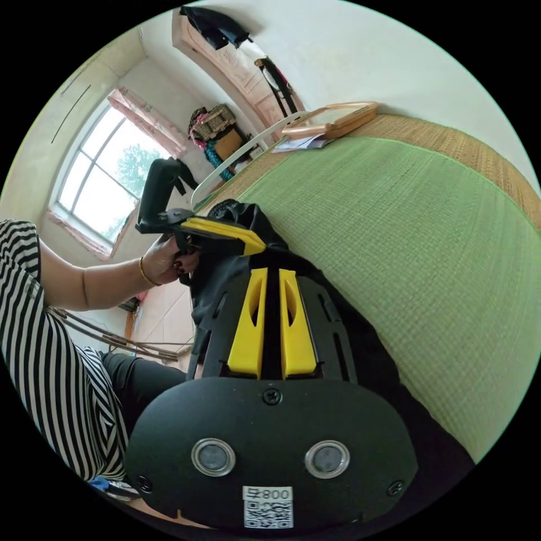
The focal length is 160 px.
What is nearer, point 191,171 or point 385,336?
point 385,336

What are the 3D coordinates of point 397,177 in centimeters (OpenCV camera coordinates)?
(34.0, -26.7, 30.7)

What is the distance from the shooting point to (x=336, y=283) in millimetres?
290

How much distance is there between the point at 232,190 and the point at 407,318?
3.160ft

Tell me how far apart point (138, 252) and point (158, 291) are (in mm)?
1704

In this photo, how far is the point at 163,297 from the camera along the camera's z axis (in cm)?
257.0

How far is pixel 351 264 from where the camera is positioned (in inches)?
11.38

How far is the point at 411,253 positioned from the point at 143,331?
3.984 meters

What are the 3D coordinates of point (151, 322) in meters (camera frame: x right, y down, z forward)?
(-2.405, 0.918, 2.479)

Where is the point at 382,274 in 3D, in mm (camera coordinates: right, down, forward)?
(197, -2, 248)

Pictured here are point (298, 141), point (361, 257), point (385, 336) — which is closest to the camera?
point (385, 336)

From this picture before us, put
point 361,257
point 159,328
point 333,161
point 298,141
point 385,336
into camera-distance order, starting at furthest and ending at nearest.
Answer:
point 159,328, point 298,141, point 333,161, point 361,257, point 385,336

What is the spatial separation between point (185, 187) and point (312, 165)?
376.0 cm

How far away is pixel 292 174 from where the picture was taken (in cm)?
57.4

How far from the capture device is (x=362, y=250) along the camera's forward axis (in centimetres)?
28.9

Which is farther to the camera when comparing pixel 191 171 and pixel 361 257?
pixel 191 171

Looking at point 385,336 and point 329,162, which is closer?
point 385,336

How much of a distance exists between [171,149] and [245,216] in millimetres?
3803

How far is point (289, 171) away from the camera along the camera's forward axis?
0.603m

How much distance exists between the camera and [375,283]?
249mm

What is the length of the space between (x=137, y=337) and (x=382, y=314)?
425.6cm

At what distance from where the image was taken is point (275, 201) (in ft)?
1.744

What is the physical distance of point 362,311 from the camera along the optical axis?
241 mm
